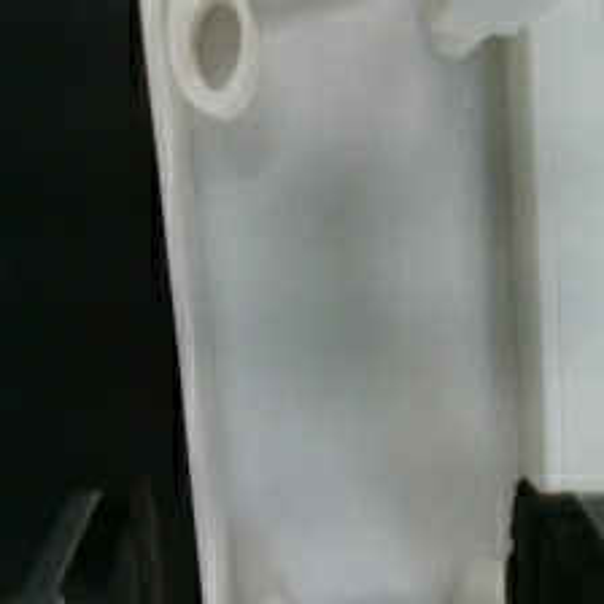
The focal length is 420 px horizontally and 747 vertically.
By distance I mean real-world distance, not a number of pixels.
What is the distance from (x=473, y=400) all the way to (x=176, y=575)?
152mm

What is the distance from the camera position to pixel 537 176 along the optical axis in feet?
0.534

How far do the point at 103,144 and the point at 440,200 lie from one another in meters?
0.155

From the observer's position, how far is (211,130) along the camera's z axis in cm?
19.3

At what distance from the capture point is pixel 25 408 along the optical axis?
21.0cm

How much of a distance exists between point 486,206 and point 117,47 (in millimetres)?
170

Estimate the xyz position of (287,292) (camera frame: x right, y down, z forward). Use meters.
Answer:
(-0.009, -0.001, 0.198)

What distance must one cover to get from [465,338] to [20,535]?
226 millimetres

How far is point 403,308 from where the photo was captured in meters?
0.196

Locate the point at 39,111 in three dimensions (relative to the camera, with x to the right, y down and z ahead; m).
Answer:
(-0.124, -0.048, 0.198)

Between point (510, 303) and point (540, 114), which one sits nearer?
point (540, 114)

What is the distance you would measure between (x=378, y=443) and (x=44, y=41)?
0.186 metres

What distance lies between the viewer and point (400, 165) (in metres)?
0.191

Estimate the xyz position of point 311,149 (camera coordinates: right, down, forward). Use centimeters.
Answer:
(0.2, -3.8, 19.2)

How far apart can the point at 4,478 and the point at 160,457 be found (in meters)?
0.081

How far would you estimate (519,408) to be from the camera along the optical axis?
0.196m

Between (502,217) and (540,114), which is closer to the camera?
(540,114)

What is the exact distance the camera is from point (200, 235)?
0.648 feet

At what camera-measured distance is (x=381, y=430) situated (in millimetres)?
201

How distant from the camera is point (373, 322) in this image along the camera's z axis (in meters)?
0.197
